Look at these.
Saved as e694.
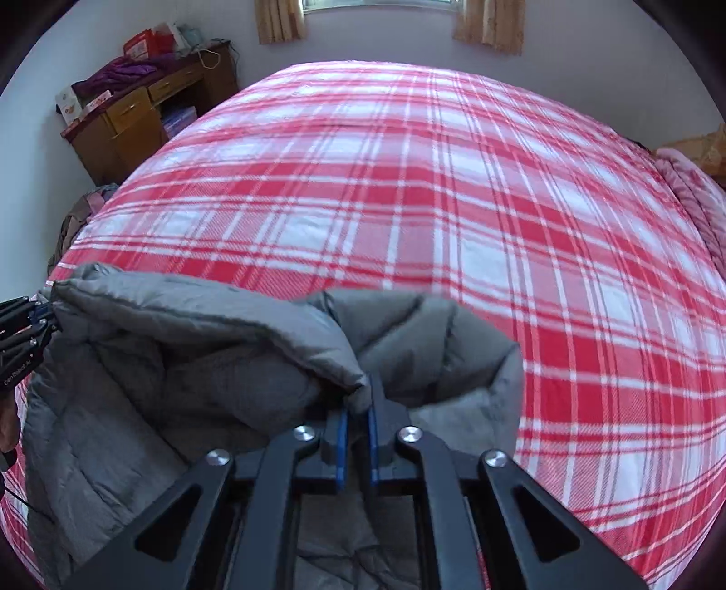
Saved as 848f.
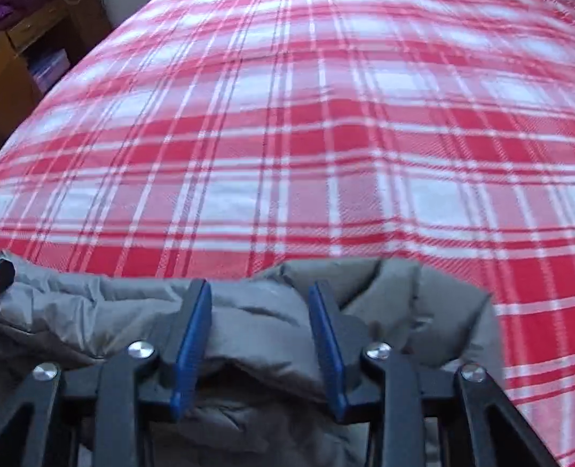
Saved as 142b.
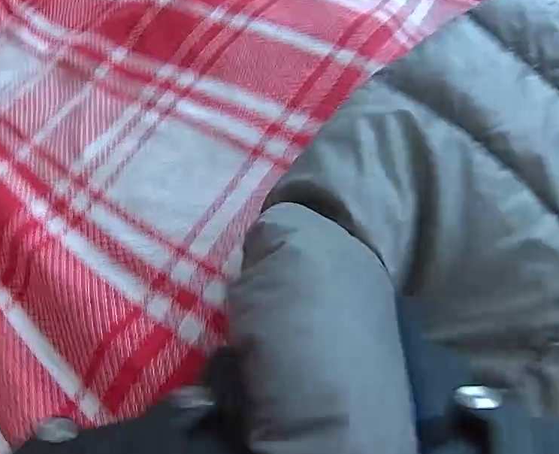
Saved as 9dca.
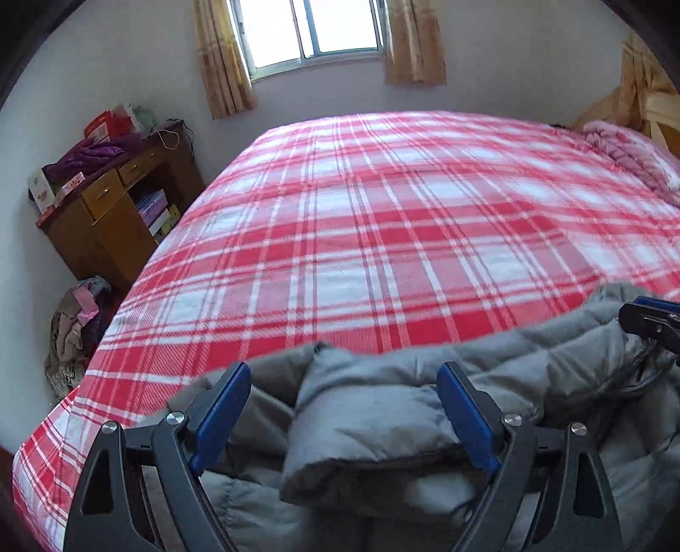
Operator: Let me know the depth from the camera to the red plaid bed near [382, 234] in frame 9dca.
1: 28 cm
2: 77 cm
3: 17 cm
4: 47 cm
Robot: 1: 28 cm
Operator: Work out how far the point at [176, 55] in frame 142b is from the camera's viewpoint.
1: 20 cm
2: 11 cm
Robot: 1: 20 cm
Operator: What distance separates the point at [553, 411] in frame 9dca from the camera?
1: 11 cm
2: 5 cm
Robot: 1: 11 cm
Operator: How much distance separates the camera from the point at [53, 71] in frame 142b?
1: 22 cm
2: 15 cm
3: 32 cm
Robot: 1: 22 cm
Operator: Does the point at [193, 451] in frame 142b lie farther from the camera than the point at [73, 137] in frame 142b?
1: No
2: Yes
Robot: 1: No
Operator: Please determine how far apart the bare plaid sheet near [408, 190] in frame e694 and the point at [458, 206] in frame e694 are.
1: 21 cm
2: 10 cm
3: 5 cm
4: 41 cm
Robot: 3: 5 cm
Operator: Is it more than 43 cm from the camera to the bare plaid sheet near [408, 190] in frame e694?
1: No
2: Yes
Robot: 1: No
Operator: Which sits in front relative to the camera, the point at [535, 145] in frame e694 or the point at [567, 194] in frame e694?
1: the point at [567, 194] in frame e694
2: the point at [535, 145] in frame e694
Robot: 1: the point at [567, 194] in frame e694
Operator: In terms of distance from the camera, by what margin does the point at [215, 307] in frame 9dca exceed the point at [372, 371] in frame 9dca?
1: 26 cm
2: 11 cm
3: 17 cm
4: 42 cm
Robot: 2: 11 cm
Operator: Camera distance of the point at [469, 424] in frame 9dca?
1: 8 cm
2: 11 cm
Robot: 1: 8 cm
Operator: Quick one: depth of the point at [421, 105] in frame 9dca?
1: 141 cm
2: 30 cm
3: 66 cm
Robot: 1: 141 cm
